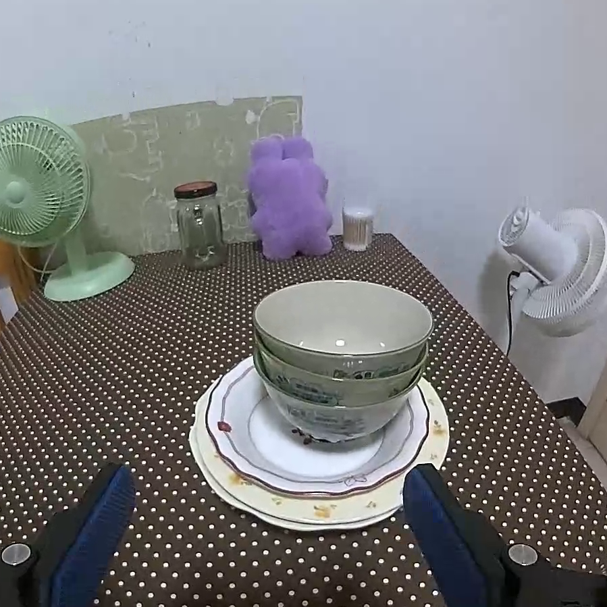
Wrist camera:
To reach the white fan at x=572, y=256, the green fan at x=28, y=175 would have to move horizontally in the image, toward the right.
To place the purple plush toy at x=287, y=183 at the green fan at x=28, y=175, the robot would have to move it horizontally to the left in the image.
